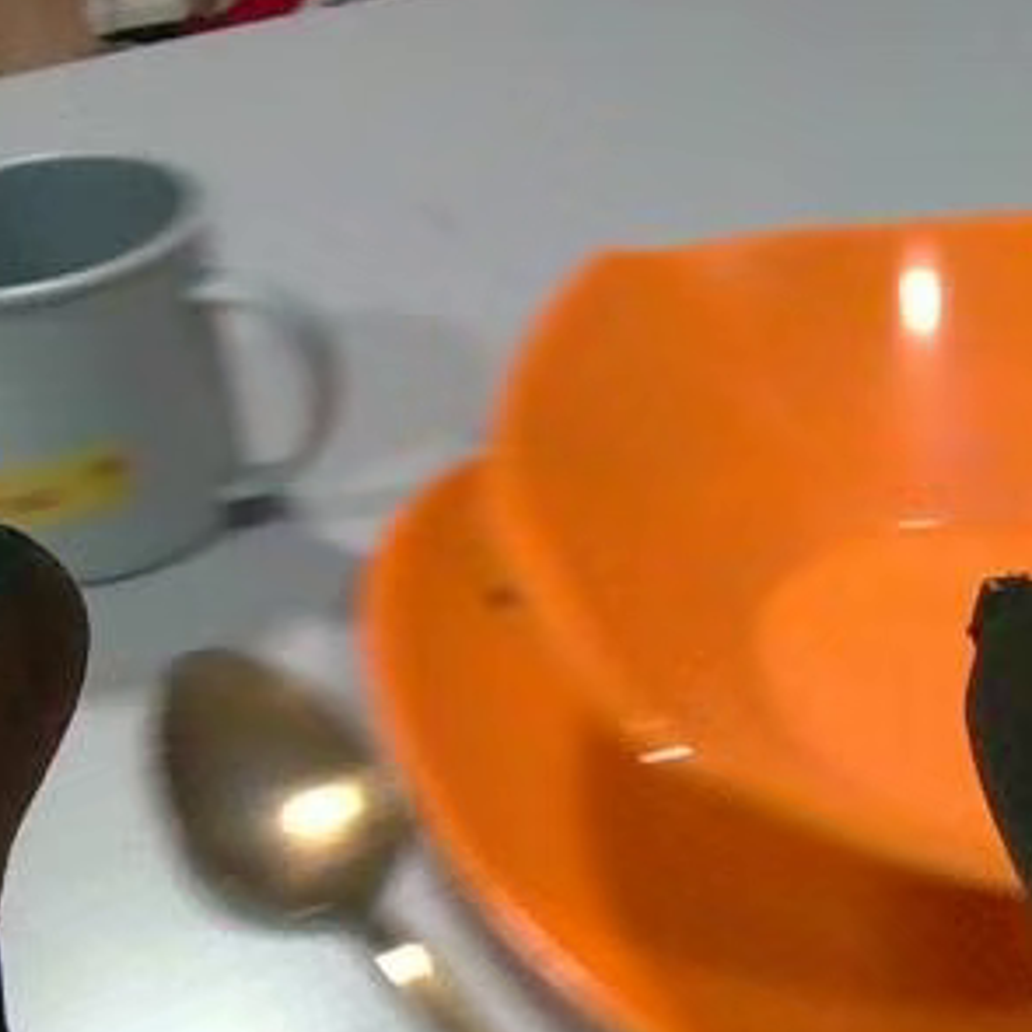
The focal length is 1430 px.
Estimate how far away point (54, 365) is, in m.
0.291
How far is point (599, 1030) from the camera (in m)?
0.215
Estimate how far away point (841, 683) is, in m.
0.264
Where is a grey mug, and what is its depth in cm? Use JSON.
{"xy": [50, 292], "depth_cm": 28.1}
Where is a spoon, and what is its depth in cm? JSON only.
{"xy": [292, 816], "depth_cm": 24.1}
